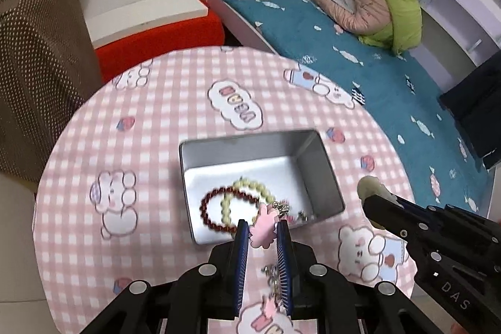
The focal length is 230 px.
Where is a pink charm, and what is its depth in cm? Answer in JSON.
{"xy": [262, 233], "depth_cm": 12.1}
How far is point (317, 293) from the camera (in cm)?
7.0
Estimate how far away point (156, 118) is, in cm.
26.9
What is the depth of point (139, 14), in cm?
79.4
